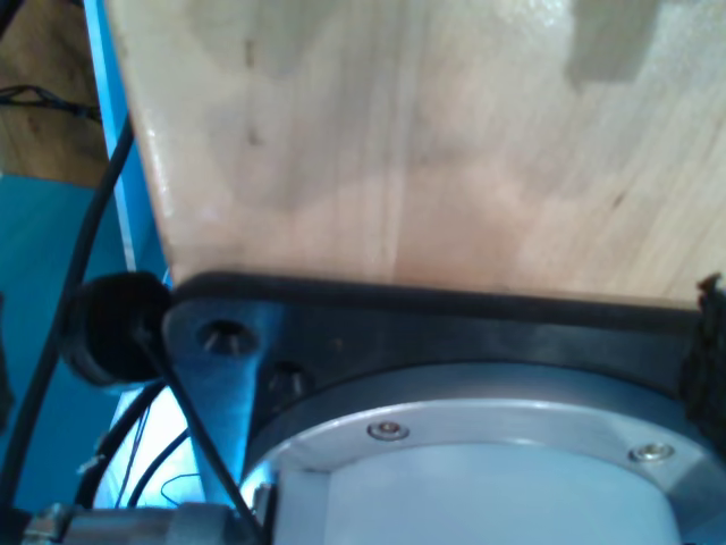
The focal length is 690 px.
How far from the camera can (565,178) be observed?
0.112 meters

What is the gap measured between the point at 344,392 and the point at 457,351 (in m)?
0.024

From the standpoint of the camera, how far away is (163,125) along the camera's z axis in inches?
4.29

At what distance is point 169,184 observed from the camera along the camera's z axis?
0.118 metres

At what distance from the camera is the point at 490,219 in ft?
0.391

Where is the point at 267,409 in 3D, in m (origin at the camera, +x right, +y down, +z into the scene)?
(-0.020, 0.029, 0.151)

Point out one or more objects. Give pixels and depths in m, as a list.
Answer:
- wooden tabletop (397,136): 0.108 m
- black mount (342,330): 0.133 m

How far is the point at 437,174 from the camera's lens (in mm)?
113

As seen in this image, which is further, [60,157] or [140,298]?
[60,157]

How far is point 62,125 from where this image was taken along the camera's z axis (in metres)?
1.142

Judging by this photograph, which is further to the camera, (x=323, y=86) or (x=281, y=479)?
(x=281, y=479)

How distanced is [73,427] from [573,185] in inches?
42.66

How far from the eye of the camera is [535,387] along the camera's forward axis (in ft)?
0.425

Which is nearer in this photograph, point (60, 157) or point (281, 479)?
point (281, 479)

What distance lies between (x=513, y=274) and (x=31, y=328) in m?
1.013

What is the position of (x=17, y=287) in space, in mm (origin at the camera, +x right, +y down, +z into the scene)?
(-517, 16, 1051)

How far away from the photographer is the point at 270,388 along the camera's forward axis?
0.148 metres

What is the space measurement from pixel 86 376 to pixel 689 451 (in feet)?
0.402
